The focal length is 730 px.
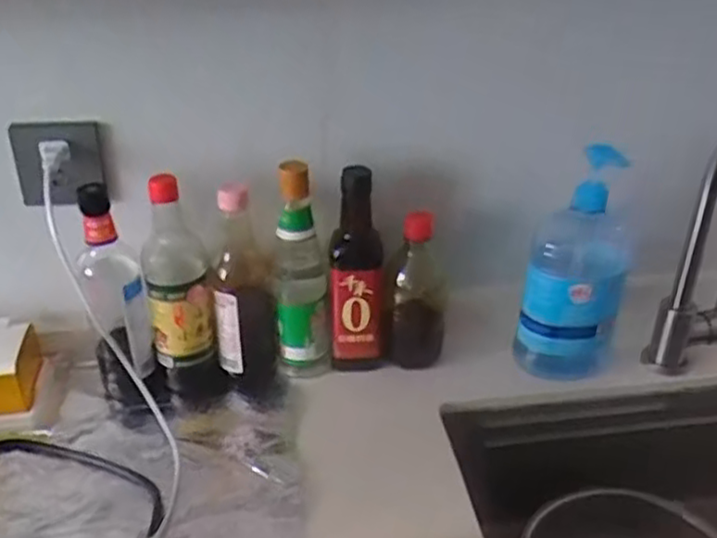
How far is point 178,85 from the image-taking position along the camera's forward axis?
3.089 ft

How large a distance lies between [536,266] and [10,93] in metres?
0.77

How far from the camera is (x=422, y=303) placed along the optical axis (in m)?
0.87

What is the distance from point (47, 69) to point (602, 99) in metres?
0.77

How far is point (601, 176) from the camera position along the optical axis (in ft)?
2.55

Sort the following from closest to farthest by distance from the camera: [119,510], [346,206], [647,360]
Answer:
[119,510], [346,206], [647,360]

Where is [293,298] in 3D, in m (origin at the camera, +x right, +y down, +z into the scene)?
(-0.074, 0.033, 0.823)

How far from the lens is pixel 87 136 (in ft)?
2.47

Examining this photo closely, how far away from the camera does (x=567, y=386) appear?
0.86 m

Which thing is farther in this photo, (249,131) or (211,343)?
(249,131)

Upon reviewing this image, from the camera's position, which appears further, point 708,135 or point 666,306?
point 666,306

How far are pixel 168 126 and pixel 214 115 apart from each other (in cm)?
9.6

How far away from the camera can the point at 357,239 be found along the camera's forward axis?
83.6 centimetres

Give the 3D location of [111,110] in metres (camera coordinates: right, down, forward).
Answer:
(-0.348, -0.223, 1.026)

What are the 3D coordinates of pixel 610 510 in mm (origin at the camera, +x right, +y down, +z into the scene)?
(306, 292, 880)

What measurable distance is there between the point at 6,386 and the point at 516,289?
2.070 feet

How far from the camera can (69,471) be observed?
0.74 meters

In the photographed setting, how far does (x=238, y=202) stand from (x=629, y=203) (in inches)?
18.13

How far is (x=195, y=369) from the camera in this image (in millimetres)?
856

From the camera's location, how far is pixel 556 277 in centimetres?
80.4

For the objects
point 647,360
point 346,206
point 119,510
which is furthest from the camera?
point 647,360

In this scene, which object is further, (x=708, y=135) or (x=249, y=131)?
(x=249, y=131)

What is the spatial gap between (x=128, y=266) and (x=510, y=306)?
1.616ft
